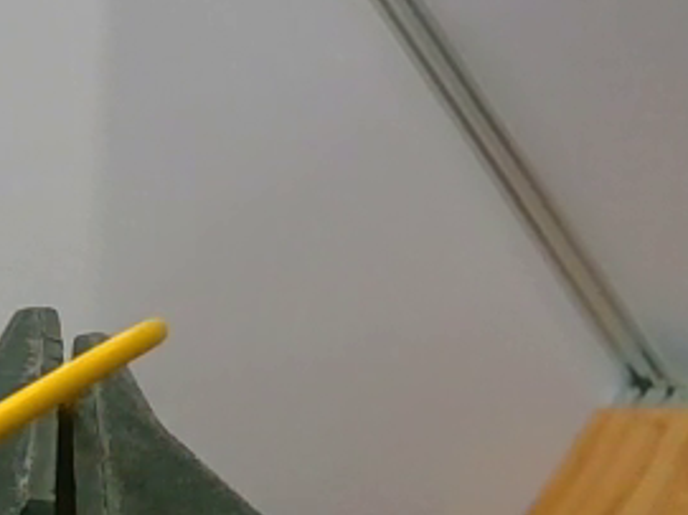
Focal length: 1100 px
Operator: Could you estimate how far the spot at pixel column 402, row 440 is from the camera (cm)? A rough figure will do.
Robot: About 107 centimeters.
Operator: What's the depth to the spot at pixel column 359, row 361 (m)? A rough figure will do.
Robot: I'd estimate 1.05 meters.
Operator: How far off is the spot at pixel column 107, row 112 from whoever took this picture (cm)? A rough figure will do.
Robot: Approximately 91 centimeters.
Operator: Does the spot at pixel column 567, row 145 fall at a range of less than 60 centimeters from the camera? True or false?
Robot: False.
